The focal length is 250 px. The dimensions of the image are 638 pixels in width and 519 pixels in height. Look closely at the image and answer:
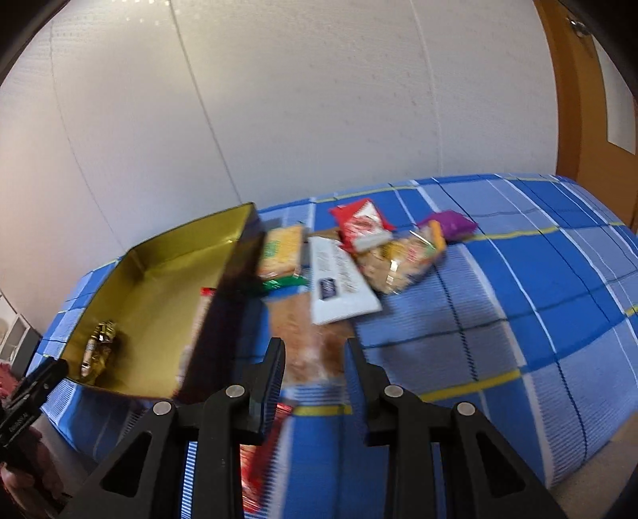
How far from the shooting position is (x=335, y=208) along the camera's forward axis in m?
0.346

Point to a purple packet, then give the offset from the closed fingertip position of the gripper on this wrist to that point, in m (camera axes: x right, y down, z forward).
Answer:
[453, 224], offset (0.138, -0.090, 0.084)

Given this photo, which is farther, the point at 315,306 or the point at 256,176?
the point at 256,176

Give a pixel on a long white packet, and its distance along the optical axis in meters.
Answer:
[339, 284], 0.188 meters

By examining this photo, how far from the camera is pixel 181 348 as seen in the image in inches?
8.78

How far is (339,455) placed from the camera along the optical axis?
0.123m

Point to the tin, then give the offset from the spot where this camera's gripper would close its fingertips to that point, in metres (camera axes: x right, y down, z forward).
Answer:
(191, 236), offset (-0.200, -0.104, 0.229)

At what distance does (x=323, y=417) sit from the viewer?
0.145 meters

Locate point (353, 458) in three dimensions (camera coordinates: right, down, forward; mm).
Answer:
(24, 110, 119)

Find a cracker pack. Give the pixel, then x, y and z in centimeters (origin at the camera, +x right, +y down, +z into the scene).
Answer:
[280,252], at (-3.7, -2.9, 27.1)

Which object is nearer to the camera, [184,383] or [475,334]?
[184,383]

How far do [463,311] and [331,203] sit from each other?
0.865ft

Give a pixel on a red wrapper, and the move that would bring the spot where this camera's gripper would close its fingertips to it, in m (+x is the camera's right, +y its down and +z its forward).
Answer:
(262, 459), offset (-0.034, 0.081, -0.004)

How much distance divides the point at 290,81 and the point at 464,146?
0.338 meters

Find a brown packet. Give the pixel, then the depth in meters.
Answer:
(302,327), 0.180 meters

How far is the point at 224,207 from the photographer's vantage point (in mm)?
463

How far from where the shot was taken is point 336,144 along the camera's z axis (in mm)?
380

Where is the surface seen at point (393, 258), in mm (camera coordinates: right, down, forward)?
(69, -17, 204)

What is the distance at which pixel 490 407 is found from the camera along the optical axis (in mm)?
112

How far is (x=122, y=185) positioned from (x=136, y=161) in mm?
80

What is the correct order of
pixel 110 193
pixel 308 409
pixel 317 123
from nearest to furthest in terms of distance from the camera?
pixel 308 409 < pixel 317 123 < pixel 110 193

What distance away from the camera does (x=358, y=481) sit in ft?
0.348

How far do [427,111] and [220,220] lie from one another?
396 millimetres
